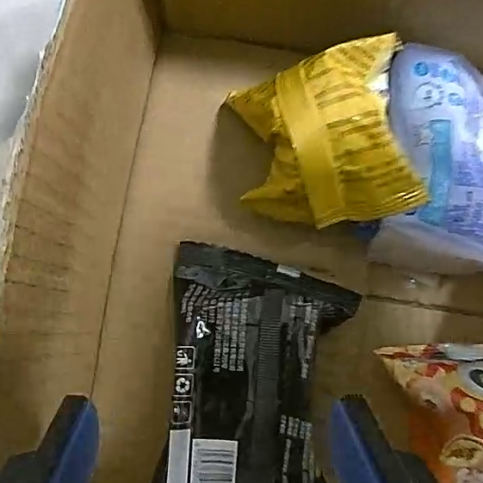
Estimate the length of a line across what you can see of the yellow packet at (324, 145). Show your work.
Actual size ≈ 6.7 cm
Opposite edges: (308, 56), (339, 221)
Apparent size = √((339 − 308)² + (221 − 56)²) = 168 px
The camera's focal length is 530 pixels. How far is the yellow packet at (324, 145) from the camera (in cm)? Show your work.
Depth = focal length × actual size ÷ apparent size = 530 × 6.7 ÷ 168 = 21.1 cm
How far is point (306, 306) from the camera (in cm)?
21.3
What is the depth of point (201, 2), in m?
0.219
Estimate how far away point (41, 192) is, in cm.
15.3
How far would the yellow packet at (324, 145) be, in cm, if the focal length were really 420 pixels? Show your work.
Depth = focal length × actual size ÷ apparent size = 420 × 6.7 ÷ 168 = 16.8 cm
